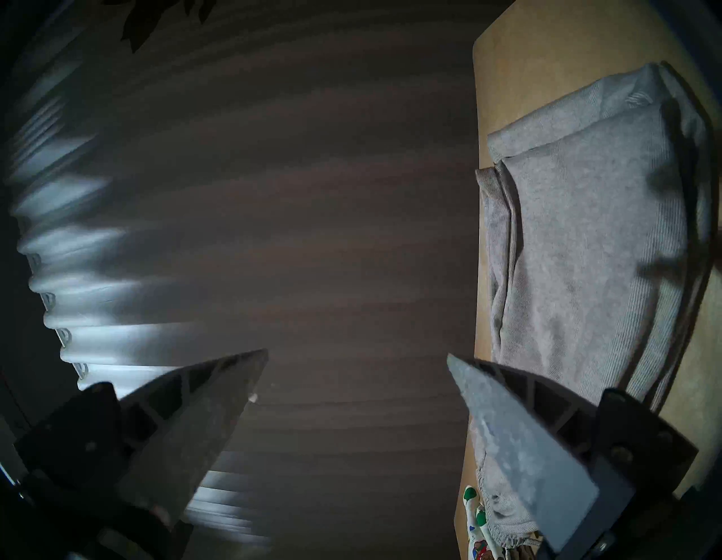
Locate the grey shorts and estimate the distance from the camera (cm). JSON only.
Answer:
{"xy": [585, 255], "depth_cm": 18.4}

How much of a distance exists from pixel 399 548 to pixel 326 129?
2653 millimetres

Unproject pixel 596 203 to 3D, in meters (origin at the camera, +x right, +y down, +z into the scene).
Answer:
(0.165, -0.051, 0.164)

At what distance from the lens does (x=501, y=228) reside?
290 millimetres

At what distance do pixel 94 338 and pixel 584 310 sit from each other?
6.088 feet

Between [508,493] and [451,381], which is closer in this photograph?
[508,493]

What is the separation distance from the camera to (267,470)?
4.627 ft

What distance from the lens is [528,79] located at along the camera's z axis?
0.229 metres

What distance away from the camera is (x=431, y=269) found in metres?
0.958

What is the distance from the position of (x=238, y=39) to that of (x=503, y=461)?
111.0cm

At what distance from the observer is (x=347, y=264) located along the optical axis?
961 mm

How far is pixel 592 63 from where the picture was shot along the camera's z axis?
0.142 metres

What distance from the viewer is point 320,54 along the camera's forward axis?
29.16 inches

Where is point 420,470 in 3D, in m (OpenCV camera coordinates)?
(0.338, 1.017, 1.347)

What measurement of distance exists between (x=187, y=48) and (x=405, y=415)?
1.654 meters

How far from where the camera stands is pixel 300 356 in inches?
44.01

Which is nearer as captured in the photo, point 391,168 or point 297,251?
point 391,168

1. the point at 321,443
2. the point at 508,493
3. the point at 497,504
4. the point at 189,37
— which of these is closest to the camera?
the point at 508,493
